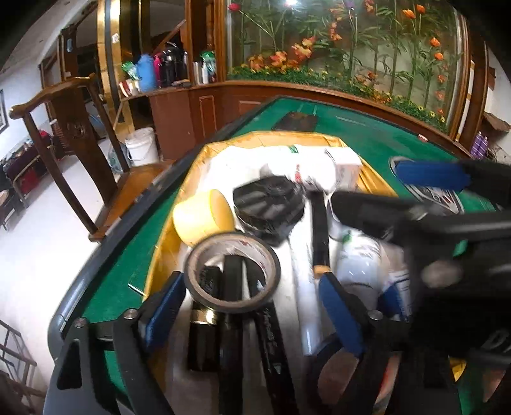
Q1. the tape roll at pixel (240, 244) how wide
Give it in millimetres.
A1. Approx. 57 mm.

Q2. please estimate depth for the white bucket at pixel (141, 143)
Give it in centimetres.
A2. Approx. 146.0 cm.

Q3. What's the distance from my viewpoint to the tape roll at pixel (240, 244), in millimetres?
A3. Approx. 131 mm.

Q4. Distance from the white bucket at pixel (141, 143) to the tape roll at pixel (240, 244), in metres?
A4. Approx. 1.805 m.

